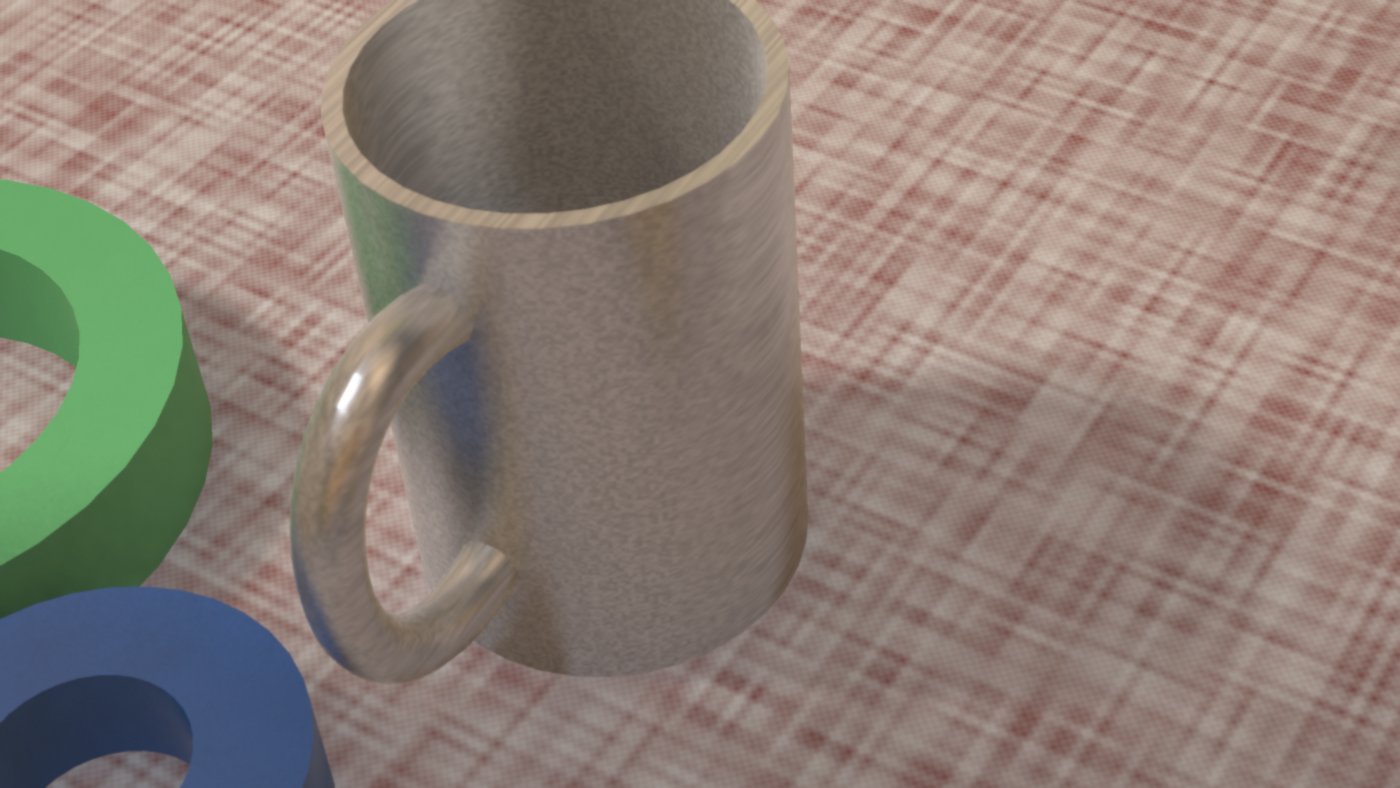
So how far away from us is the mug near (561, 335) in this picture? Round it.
About 30 centimetres.
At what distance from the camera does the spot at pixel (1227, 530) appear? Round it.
About 37 centimetres.
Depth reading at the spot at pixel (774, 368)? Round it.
About 33 centimetres.
